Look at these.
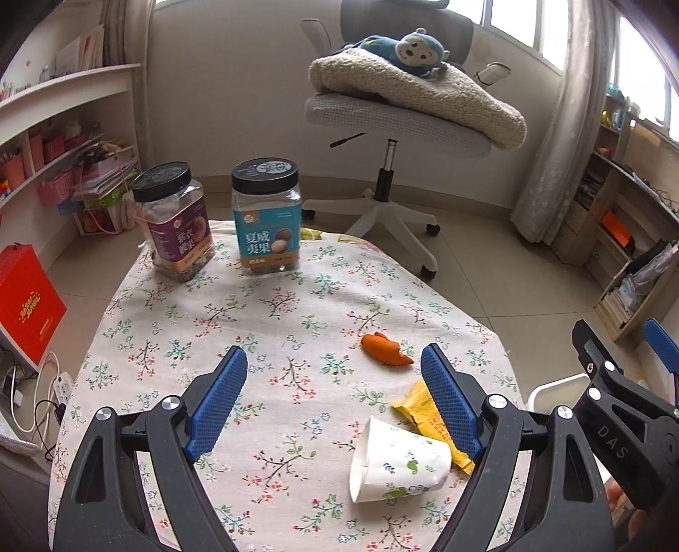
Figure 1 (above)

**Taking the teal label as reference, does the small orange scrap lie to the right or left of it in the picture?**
right

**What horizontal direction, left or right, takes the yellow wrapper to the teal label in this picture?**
left

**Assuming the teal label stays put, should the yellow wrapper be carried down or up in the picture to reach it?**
up

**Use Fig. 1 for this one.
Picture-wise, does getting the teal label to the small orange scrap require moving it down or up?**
down

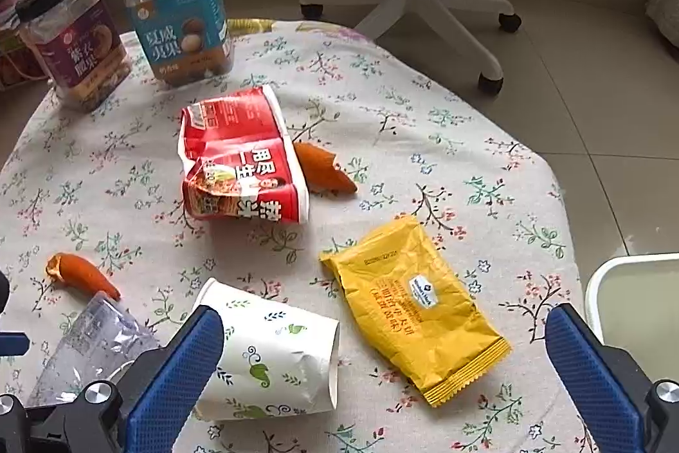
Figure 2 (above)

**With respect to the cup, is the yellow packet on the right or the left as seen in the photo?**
right

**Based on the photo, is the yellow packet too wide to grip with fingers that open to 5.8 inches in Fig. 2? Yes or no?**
no

